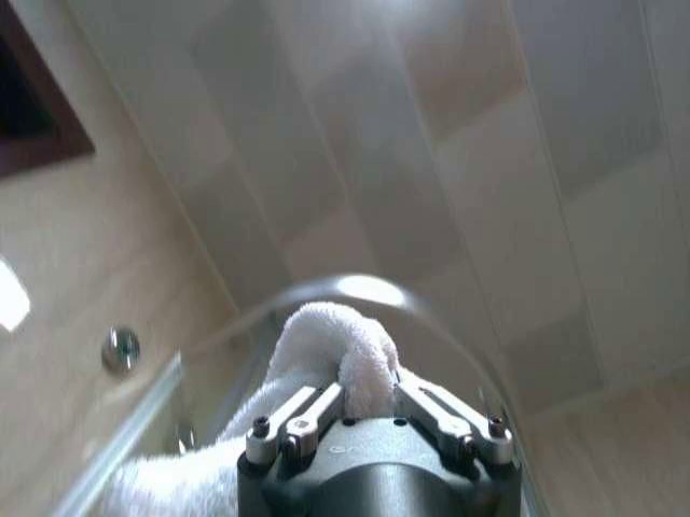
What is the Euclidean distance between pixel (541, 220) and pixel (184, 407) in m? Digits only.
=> 1.18
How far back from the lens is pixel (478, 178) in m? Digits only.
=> 1.08
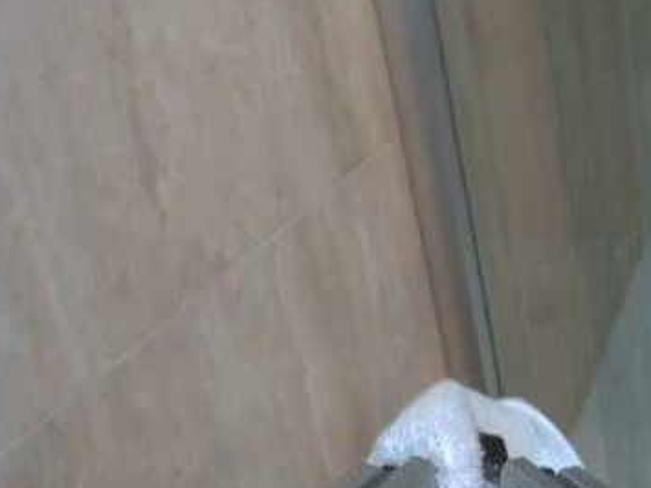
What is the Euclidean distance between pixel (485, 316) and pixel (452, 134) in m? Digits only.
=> 0.12
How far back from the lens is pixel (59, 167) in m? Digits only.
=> 0.31
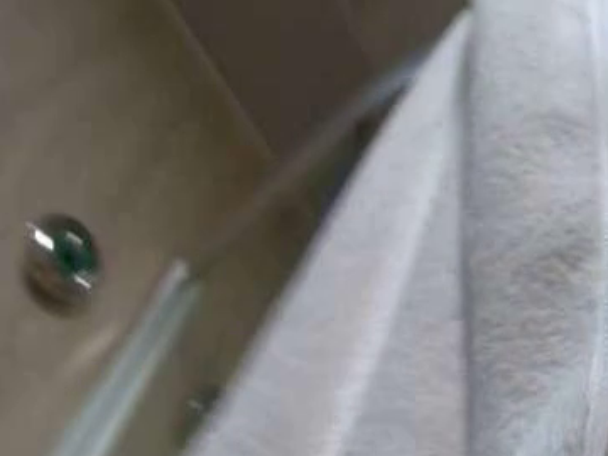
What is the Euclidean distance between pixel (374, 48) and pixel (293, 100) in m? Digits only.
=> 0.19
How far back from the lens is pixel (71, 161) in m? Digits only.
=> 0.86
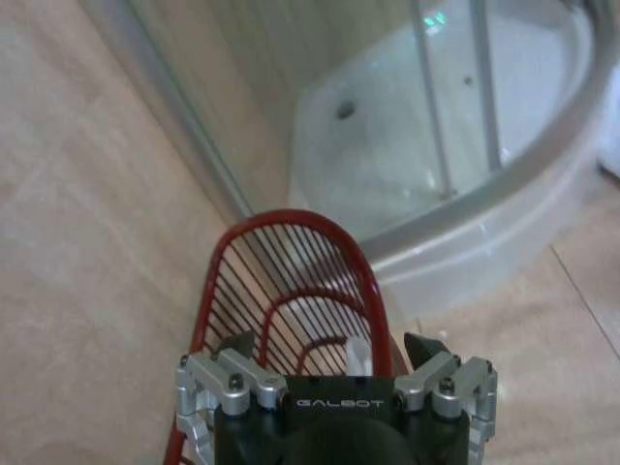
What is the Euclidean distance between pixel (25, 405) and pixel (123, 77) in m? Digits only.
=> 0.28
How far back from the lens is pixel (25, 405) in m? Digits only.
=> 0.23
